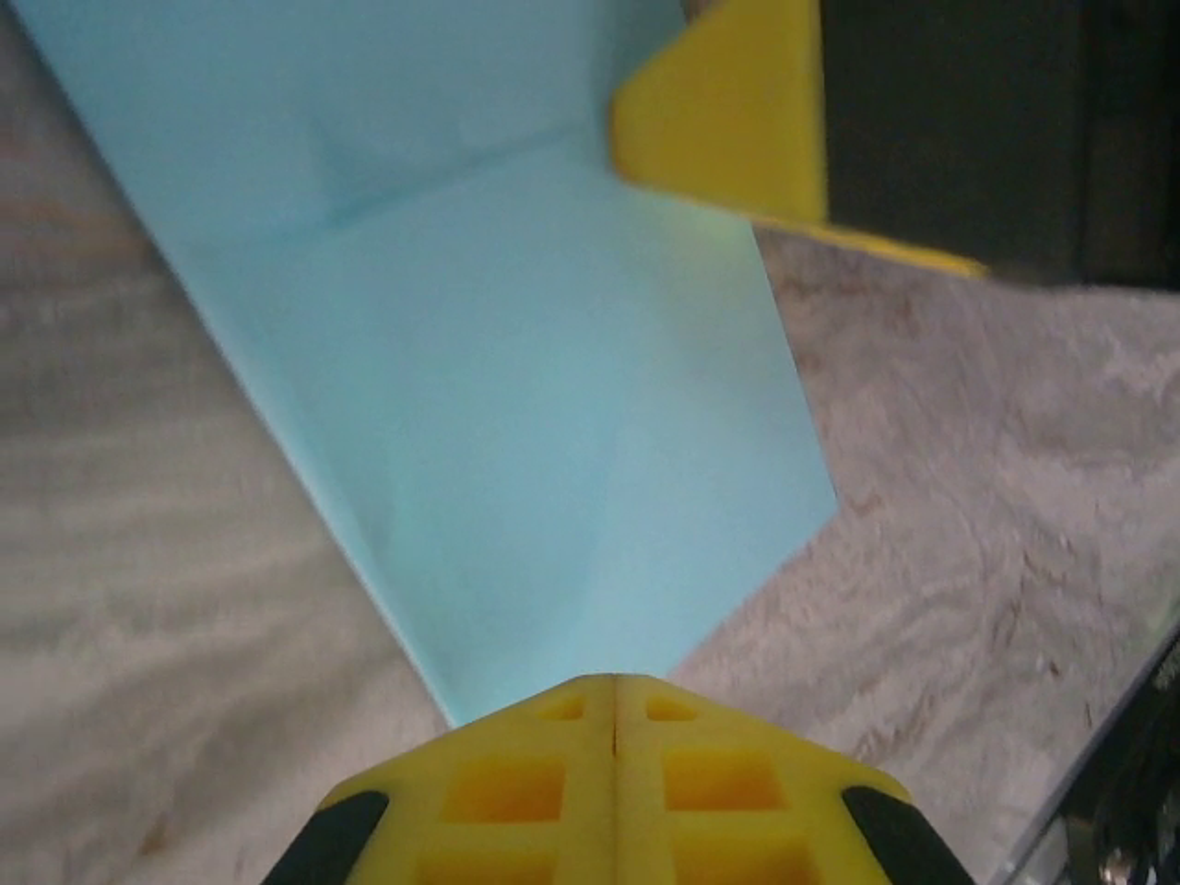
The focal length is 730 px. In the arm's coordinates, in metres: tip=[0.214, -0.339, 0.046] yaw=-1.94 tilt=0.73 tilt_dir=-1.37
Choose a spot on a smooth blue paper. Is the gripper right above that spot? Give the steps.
Smooth blue paper: pixel (513, 360)
Where the gripper would land: (494, 646)
Error right in the image ~ 0.003 m
Error up in the image ~ 0.046 m
Image right, in the arm's axes = (cos(yaw), sin(yaw)) = (cos(-1.94), sin(-1.94)) = (-0.361, -0.933)
Image up, in the arm's axes = (-sin(yaw), cos(yaw)) = (0.933, -0.361)
Move = error right * image right + error up * image up = 0.003 * (-0.361, -0.933) + 0.046 * (0.933, -0.361) = (0.042, -0.019) m
Goal = tip + move = (0.214, -0.339) + (0.042, -0.019) = (0.256, -0.358) m
Length of the move = sqrt(0.042**2 + (-0.019)**2) = 0.046 m
Lined up (within 0.02 m)? 0.046 >= 0.02, so no
